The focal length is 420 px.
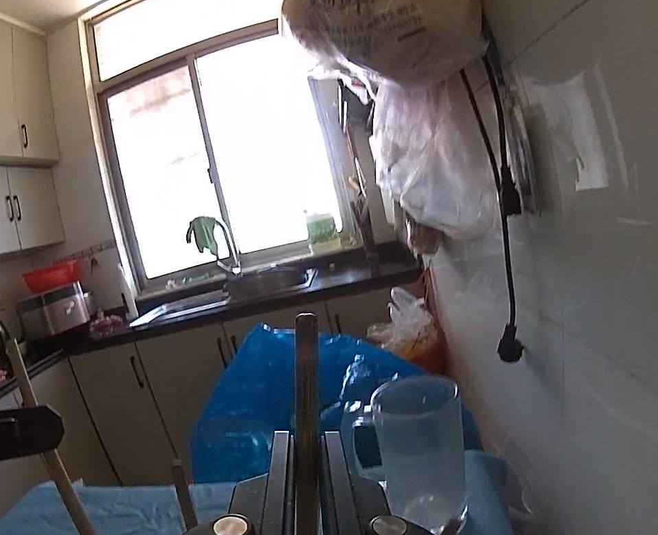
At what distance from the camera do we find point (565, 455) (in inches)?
16.14

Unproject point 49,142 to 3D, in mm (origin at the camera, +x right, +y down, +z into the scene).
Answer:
(-1433, -727, 1795)

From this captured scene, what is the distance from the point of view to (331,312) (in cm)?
140.0

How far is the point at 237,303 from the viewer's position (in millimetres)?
1451

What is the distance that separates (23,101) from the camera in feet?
5.230

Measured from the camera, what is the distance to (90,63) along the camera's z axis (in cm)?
189.1

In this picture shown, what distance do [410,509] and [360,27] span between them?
491 mm

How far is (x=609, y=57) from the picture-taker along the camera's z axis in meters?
0.227

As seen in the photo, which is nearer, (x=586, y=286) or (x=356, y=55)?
(x=586, y=286)

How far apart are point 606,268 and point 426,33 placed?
28.2 cm

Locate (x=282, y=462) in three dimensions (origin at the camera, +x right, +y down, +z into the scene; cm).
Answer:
(-1.1, 4.8, 9.5)

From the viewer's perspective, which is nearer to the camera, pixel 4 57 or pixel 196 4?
pixel 4 57

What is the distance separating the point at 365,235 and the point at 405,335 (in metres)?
0.747

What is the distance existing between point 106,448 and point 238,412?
1243mm

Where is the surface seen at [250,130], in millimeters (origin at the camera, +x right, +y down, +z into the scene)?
(-369, -677, 1955)

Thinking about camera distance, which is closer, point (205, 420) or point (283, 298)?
point (205, 420)

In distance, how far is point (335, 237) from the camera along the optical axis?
6.453 ft

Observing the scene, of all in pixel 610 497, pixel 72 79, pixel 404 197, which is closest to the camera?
pixel 610 497

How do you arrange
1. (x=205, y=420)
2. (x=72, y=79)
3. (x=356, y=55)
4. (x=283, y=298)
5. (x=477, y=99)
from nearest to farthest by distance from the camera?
1. (x=356, y=55)
2. (x=477, y=99)
3. (x=205, y=420)
4. (x=283, y=298)
5. (x=72, y=79)

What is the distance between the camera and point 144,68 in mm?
1919

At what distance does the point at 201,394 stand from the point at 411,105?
4.186 feet

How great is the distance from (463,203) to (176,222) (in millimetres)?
1787

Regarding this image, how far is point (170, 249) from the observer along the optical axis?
2065 mm
